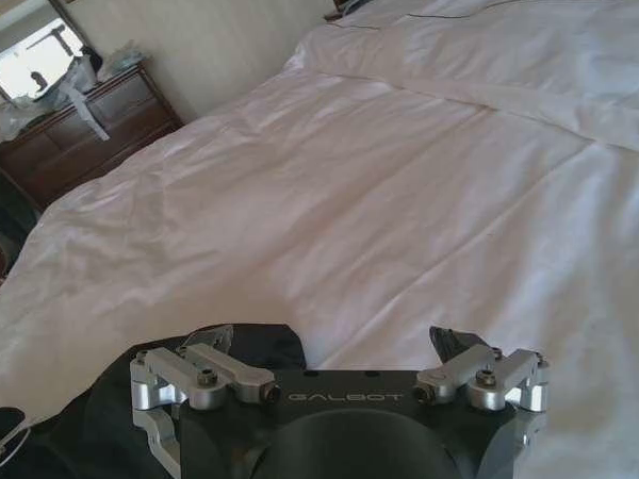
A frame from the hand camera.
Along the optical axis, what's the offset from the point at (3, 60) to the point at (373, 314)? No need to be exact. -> -238 cm
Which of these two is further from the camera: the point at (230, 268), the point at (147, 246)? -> The point at (147, 246)
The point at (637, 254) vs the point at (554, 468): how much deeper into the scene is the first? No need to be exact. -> 8 cm
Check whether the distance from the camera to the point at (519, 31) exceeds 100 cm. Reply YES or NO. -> NO
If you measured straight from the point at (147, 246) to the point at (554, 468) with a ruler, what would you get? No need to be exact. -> 71 cm
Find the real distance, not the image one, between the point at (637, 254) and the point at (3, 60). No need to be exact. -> 364 cm
